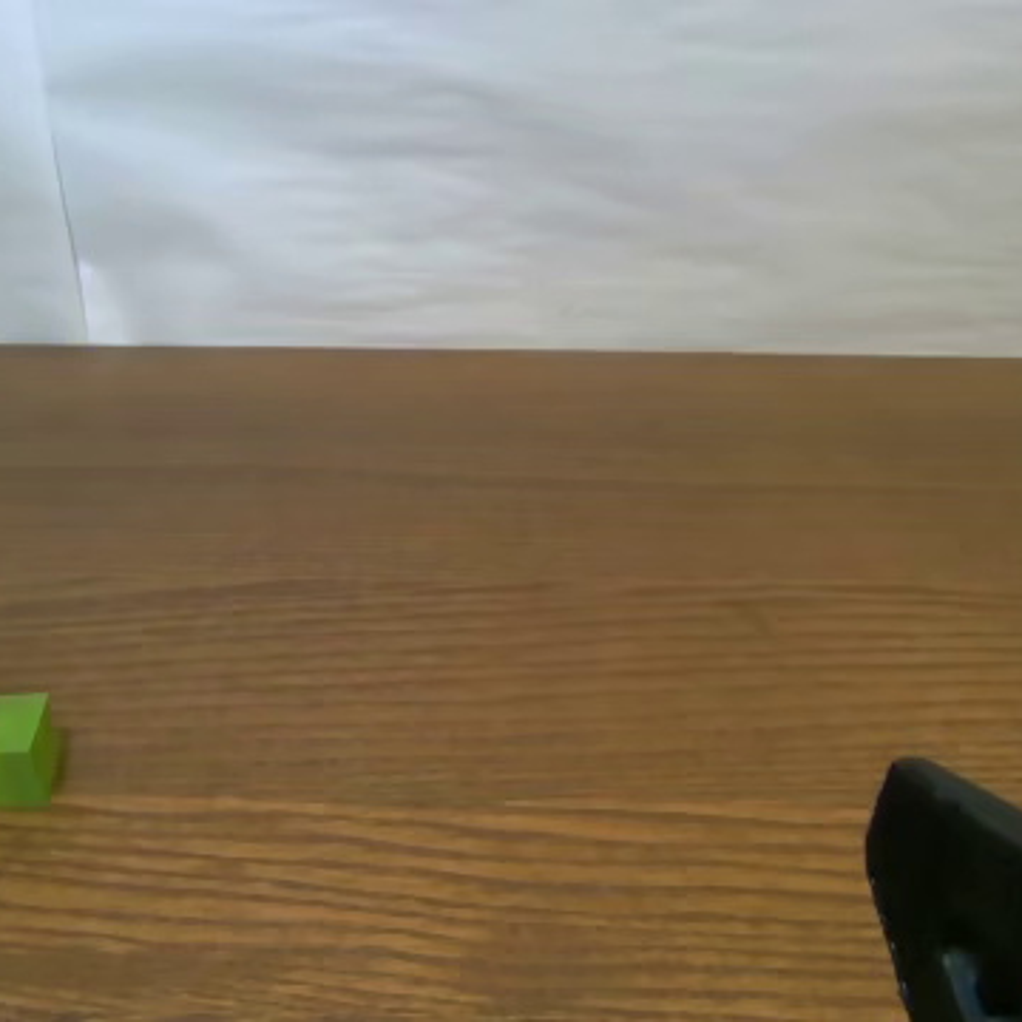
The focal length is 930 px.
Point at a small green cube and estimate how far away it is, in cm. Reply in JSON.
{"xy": [7, 748], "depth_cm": 29.5}
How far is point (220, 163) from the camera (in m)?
0.568
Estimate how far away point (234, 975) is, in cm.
25.8
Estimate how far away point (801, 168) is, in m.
0.563
